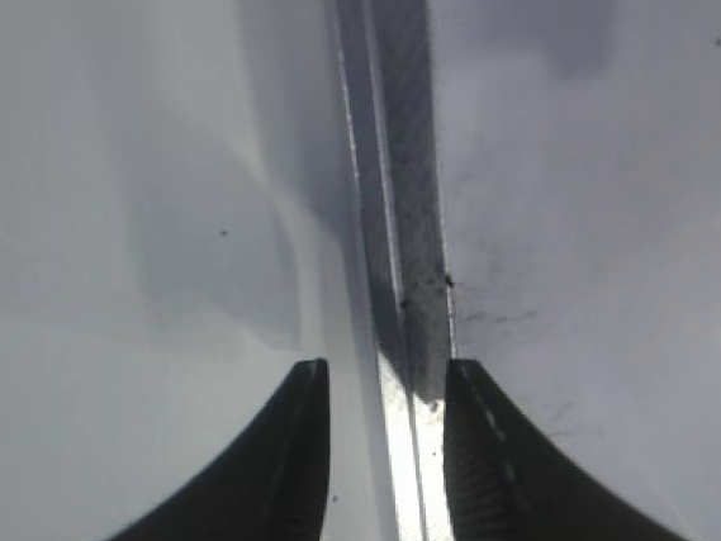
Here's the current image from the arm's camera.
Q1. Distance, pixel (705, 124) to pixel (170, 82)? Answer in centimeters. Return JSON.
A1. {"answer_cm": 10.0}

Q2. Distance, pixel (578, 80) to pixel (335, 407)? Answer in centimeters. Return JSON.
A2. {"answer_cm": 8.1}

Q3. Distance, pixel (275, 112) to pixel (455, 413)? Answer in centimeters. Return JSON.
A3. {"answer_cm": 6.1}

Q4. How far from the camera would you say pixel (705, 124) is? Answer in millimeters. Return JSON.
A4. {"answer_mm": 118}

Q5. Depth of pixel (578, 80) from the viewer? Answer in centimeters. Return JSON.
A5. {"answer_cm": 11.2}

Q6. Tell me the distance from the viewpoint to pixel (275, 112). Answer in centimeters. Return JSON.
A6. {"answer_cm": 11.2}

